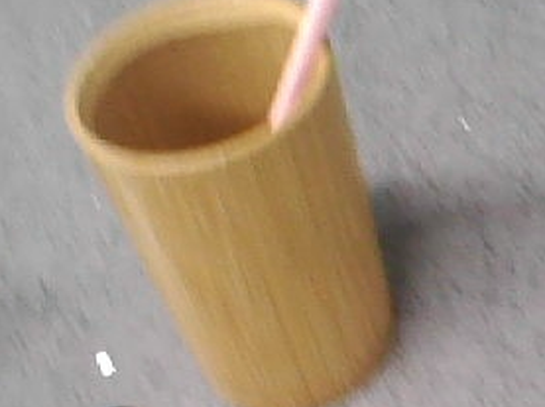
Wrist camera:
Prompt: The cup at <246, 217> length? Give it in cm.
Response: 14.9 centimeters

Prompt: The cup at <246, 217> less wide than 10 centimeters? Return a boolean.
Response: True

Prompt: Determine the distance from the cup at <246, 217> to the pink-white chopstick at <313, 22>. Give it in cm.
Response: 5.9 centimeters

